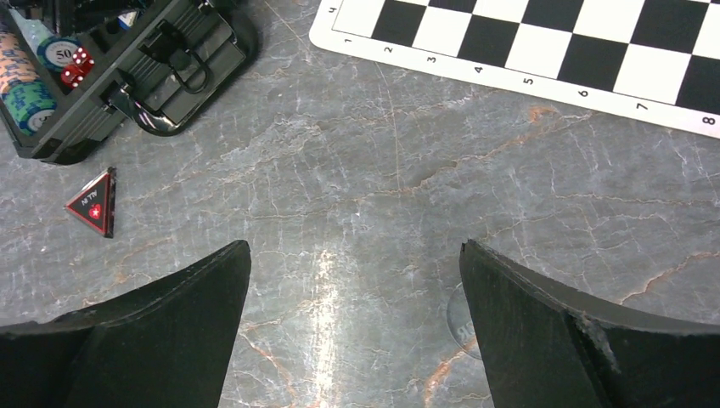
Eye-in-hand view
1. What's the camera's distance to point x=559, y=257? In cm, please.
24.6
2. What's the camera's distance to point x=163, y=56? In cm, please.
31.8
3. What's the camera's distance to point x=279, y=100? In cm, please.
32.1
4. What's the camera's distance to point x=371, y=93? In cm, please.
29.9
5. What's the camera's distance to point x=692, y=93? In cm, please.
23.8
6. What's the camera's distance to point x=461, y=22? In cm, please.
28.6
